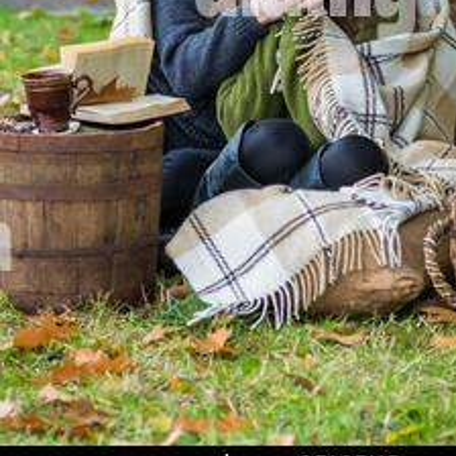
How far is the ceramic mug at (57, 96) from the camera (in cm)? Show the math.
Opposite edges: (24, 89), (92, 89)
Real span ≈ 18.6 cm
Apparent span = 92 - 24 = 68 px
Focal length ≈ 3020 px
Distance = focal length · real span / apparent span = 3020 · 18.6 / 68 = 826.1 cm
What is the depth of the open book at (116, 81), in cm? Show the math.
Opposite edges: (75, 108), (189, 107)
Real span ≈ 32.2 cm
Apparent span = √((189 - 75)² + (108 - 107)²) = 114 px
Distance = focal length · real span / apparent span = 3020 · 32.2 / 114 = 853.0 cm
